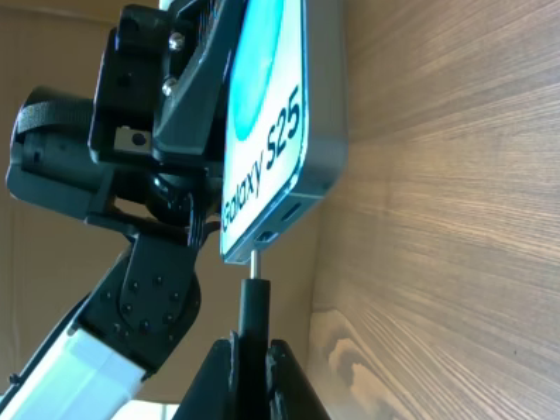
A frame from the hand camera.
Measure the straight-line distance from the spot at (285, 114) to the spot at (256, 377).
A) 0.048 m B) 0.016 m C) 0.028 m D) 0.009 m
A) 0.048 m
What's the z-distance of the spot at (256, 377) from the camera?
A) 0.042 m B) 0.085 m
B) 0.085 m
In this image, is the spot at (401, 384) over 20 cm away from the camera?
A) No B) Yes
B) Yes
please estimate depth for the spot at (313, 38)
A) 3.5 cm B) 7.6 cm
B) 7.6 cm
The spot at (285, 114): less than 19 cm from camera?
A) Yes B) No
A) Yes
